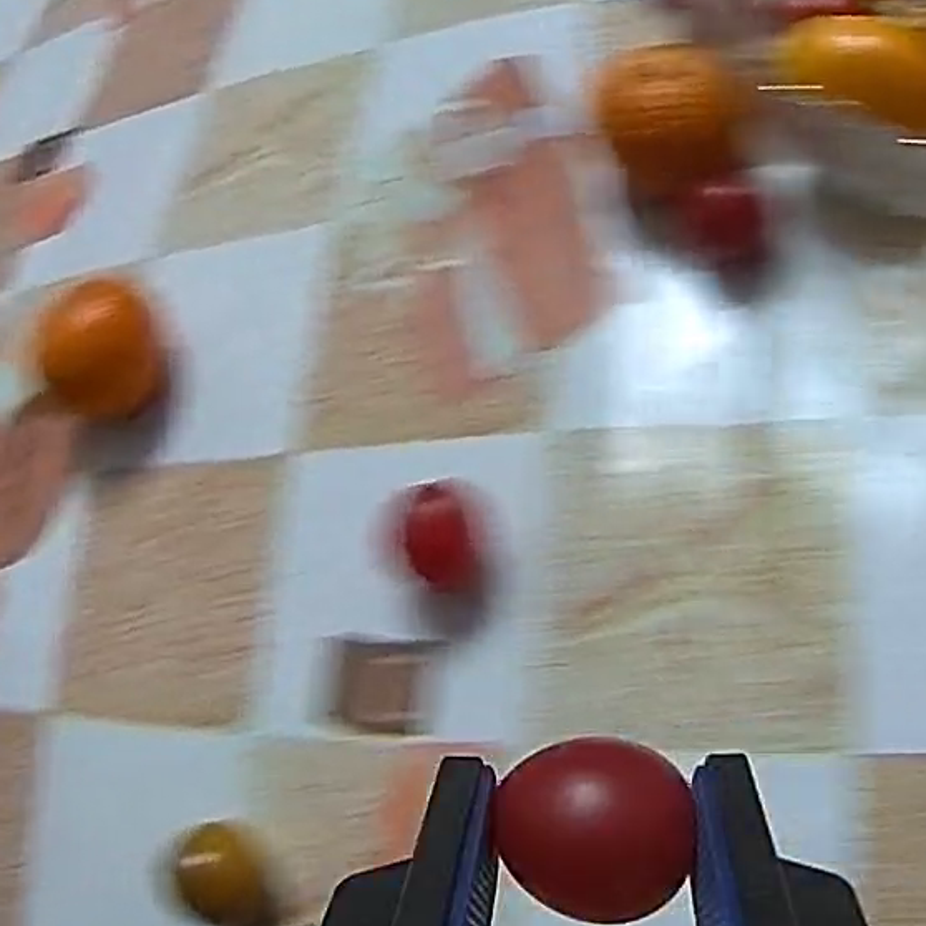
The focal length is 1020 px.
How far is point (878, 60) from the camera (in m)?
0.183
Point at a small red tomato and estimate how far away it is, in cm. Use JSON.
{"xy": [593, 833], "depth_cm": 11.0}
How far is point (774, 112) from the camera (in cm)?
18.0
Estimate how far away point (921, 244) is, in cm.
20.4
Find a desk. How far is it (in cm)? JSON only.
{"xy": [780, 531], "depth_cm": 19.2}
